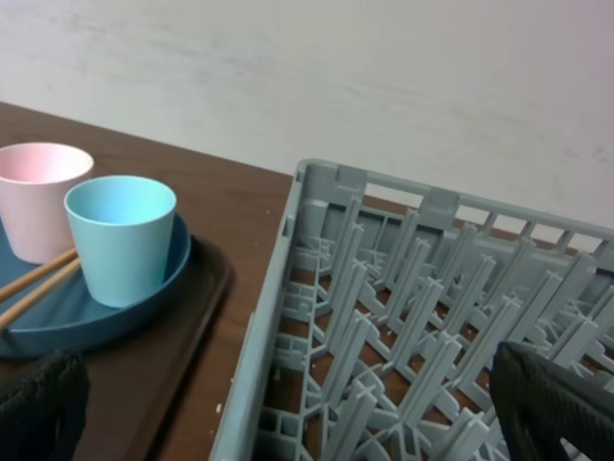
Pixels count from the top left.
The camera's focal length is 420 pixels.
**Question:** in the image, relative to the dishwasher rack at column 411, row 319, is the pale pink cup at column 36, row 192 left or right?
**Answer:** Left

**Question:** Is 10 cm of forward travel enough to carry the fingertips beyond the point where they line up with the pale pink cup at column 36, row 192?
**Answer:** No

**Question:** Please state whether the pale pink cup at column 36, row 192 is down or up from the dishwasher rack at column 411, row 319 in the image frame.
**Answer:** Up

**Question:** Is the gripper's fingertip position short of the dishwasher rack at column 411, row 319 after moving 8.5 cm forward?
**Answer:** Yes

